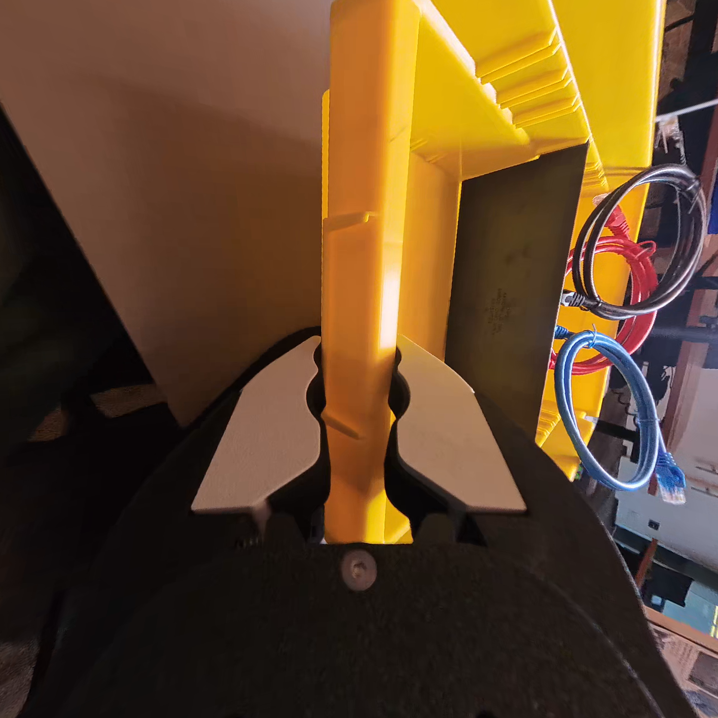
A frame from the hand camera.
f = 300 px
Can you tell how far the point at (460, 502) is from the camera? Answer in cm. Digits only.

6.4

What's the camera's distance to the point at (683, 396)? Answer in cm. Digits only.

159.8

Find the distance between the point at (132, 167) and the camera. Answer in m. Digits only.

0.132

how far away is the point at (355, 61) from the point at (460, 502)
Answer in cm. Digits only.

12.2

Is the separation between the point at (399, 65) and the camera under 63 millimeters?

no

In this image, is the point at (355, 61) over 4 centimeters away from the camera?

yes

